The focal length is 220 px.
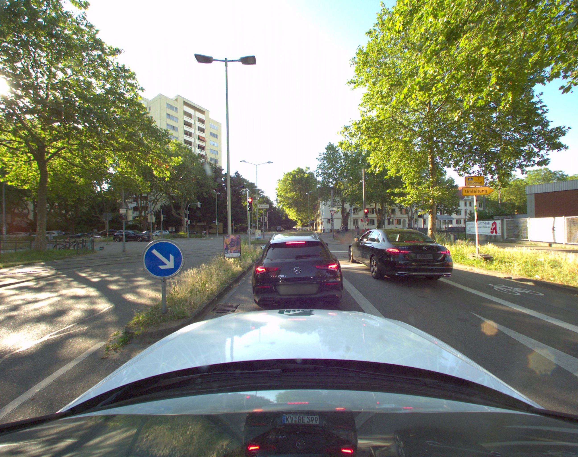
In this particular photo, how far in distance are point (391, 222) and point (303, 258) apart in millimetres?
62571

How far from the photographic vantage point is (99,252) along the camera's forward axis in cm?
1617

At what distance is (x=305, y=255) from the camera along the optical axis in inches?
153

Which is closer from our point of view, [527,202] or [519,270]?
[519,270]

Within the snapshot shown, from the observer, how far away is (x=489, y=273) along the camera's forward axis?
281 inches

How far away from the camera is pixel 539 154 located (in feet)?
40.5

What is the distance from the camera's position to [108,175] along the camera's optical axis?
15.4m

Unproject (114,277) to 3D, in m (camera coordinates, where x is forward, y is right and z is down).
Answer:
(7.47, -6.18, 1.71)

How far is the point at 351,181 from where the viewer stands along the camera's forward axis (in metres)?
36.1

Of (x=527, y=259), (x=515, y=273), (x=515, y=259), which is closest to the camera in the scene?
(x=515, y=273)

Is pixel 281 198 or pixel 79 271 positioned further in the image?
pixel 281 198

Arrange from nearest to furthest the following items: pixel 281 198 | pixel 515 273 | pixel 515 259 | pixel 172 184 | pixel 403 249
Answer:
1. pixel 403 249
2. pixel 515 273
3. pixel 515 259
4. pixel 172 184
5. pixel 281 198

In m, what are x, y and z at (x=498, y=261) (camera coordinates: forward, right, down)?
(7.66, 7.28, 1.20)

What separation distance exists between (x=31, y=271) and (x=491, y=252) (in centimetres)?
1971

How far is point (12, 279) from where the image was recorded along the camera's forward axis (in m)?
7.44

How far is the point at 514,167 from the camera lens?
1387 cm

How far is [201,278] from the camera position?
17.2ft

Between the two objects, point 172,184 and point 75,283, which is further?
point 172,184

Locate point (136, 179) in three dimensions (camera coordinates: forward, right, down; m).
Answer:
(15.81, -11.46, -3.44)

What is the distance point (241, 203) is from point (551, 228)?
58.2 meters

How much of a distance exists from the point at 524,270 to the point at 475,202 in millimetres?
87864

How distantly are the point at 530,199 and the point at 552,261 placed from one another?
63.6ft

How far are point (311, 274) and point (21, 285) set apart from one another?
30.9 feet
